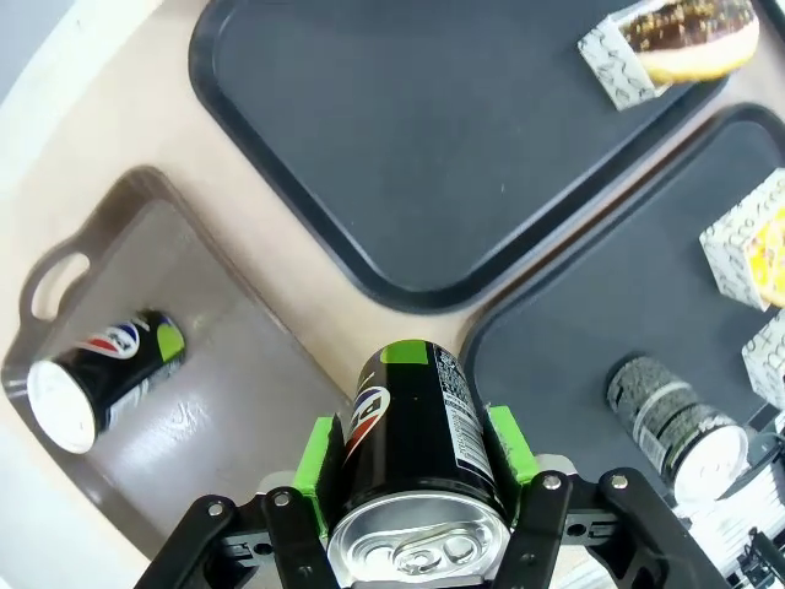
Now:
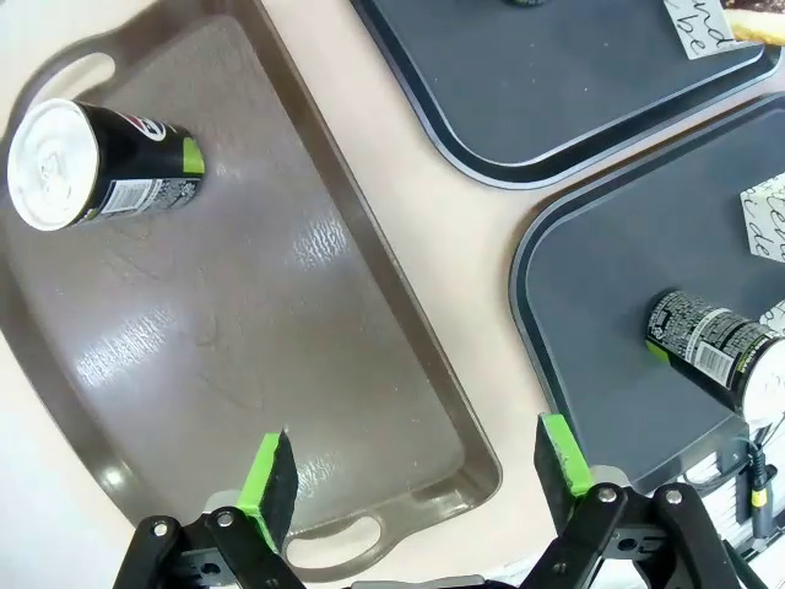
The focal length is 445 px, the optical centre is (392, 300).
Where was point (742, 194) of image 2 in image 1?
[701, 237]
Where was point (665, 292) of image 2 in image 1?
[622, 362]
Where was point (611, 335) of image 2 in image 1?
[573, 409]
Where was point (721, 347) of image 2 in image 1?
[658, 436]
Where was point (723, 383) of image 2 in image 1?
[659, 470]
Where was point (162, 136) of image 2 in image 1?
[136, 346]
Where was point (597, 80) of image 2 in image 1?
[514, 175]
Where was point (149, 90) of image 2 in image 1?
[121, 276]
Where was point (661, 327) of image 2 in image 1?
[616, 401]
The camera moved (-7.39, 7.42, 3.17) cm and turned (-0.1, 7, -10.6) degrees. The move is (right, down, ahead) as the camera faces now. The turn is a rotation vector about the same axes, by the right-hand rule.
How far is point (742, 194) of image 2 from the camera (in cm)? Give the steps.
In image 1: (701, 237)
Lens distortion: too large to triangulate
Depth ≈ 25.6 cm
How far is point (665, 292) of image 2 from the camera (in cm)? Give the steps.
In image 1: (622, 362)
Lens distortion: too large to triangulate
Depth ≈ 27.6 cm
